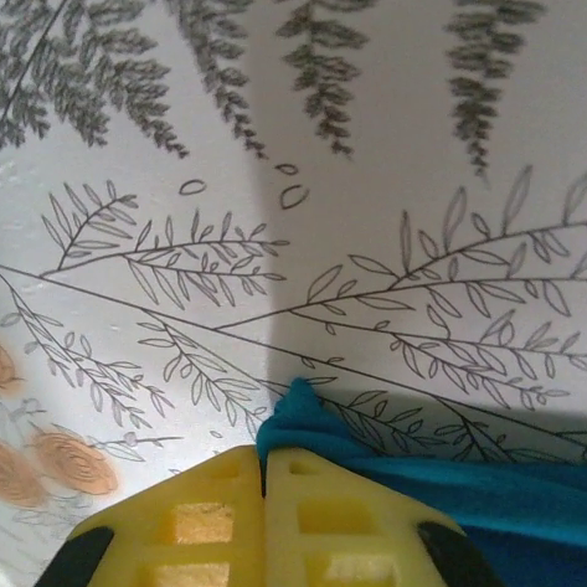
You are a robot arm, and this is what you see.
**Question:** Relative move from jaws to the t-shirt near (317, 423), in cm?
**Answer:** 1.0 cm to the right, 0.8 cm up, 0.4 cm forward

